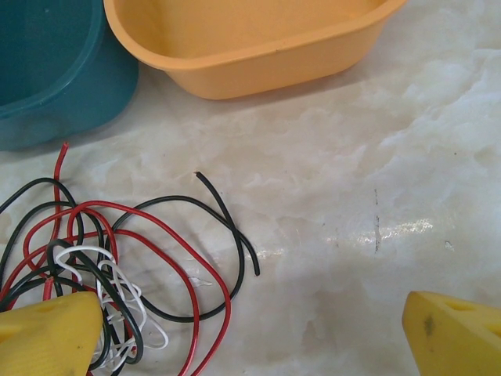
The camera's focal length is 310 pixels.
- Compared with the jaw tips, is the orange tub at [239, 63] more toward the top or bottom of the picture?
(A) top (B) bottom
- A
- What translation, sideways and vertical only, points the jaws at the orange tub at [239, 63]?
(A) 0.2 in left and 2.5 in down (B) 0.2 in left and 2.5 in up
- B
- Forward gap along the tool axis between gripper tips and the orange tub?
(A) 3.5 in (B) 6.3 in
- A
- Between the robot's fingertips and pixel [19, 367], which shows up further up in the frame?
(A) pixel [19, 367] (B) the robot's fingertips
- B
